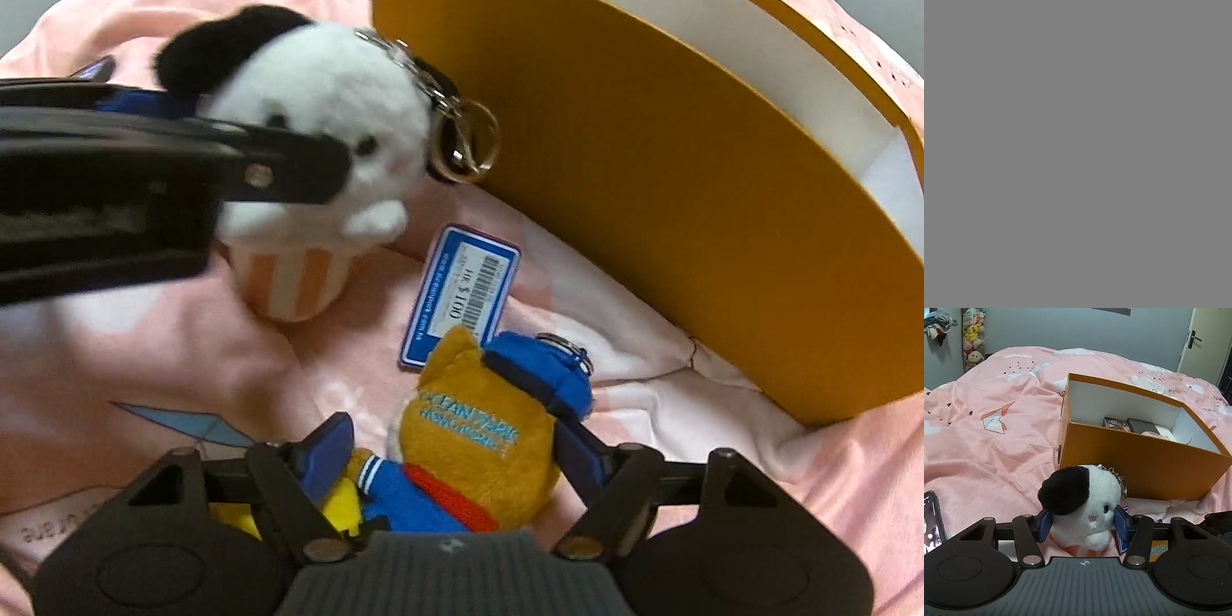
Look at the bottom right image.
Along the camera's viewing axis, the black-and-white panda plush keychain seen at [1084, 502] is 120mm out.
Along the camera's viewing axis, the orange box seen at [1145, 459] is 199mm out.
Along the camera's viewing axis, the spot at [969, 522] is 126mm out.
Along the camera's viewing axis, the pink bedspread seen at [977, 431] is 255mm out.
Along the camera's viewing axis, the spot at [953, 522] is 120mm out.
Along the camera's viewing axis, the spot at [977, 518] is 132mm out.
